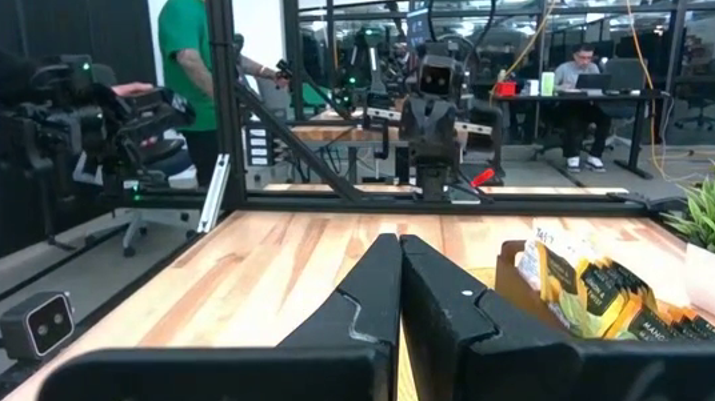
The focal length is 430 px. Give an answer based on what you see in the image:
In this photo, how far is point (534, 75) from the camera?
4327 mm

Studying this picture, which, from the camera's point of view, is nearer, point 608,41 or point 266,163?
point 266,163

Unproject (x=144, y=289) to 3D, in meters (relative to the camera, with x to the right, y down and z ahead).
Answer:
(-0.256, 0.107, 0.529)

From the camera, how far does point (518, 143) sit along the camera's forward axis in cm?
457.1

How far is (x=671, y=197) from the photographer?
0.706 metres

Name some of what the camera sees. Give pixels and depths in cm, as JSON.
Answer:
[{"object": "seated person", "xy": [574, 72], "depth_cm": 417.1}]

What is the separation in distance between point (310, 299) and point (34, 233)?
3005mm

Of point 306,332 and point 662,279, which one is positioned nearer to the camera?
point 306,332

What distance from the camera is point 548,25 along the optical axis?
417.5 centimetres

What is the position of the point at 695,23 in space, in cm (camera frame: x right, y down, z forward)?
(333.5, -174.6, 409.9)

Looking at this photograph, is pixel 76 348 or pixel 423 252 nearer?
pixel 423 252

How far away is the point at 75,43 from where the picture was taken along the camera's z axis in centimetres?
274.5

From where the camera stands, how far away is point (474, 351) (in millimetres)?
62

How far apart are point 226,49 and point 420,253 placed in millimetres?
721

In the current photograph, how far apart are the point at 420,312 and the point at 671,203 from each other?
79.3cm

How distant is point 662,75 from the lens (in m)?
4.216

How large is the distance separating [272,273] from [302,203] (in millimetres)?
254

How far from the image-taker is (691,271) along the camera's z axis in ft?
1.497
